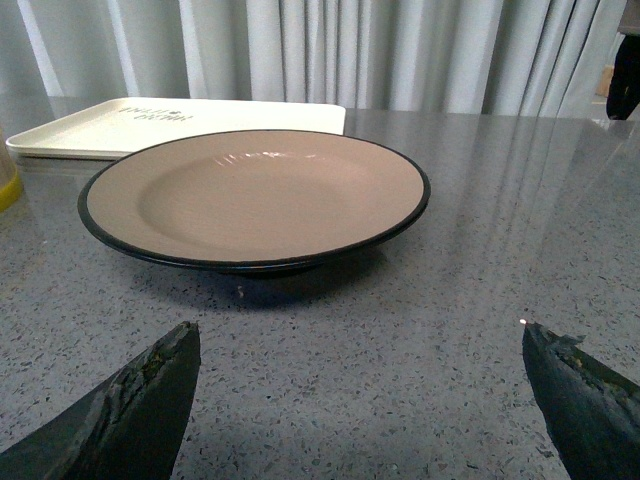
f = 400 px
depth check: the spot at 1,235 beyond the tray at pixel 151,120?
No.
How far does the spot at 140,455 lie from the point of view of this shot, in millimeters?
74 mm.
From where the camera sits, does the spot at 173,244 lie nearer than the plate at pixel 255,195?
Yes.
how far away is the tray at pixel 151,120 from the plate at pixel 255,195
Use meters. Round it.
0.37 m.
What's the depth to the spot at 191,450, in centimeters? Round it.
15 cm.
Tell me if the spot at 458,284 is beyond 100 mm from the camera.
Yes.
